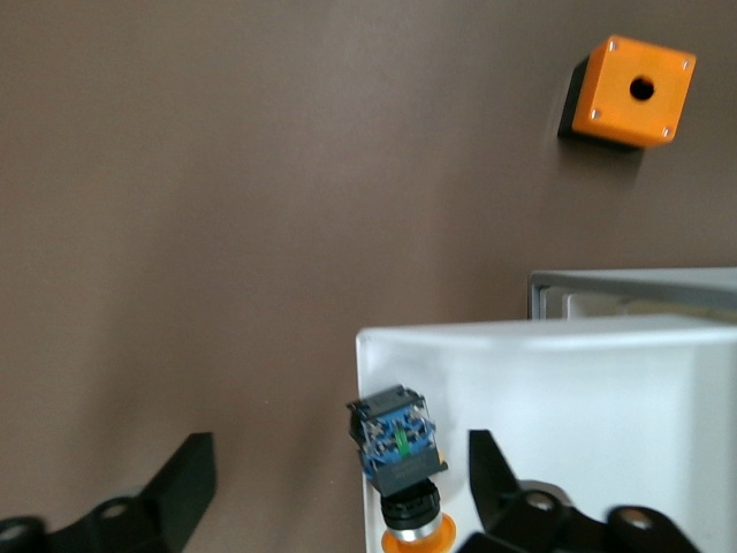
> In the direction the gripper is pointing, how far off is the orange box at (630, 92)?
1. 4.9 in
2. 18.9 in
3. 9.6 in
3
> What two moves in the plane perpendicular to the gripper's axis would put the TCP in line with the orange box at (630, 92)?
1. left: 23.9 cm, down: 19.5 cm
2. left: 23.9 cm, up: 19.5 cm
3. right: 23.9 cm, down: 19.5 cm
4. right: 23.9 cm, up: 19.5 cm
4
